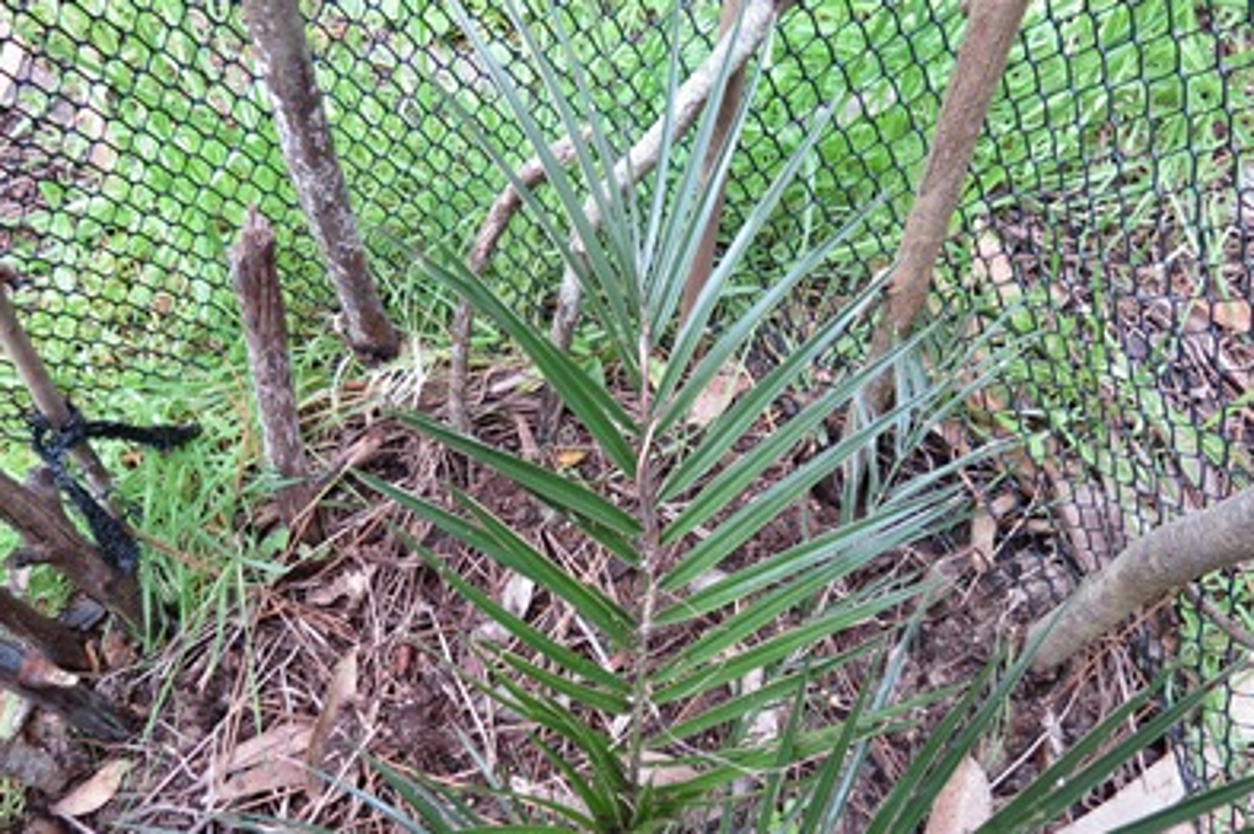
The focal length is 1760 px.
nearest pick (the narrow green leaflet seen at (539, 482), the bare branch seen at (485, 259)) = The narrow green leaflet
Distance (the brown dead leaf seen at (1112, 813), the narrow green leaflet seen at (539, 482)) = 0.62m
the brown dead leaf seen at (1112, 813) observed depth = 1.45m
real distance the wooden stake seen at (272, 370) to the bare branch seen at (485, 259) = 0.21m
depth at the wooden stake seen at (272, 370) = 1.42m
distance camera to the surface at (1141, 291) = 1.62m
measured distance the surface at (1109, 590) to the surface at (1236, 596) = 0.17m
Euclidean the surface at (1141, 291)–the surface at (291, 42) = 0.79m
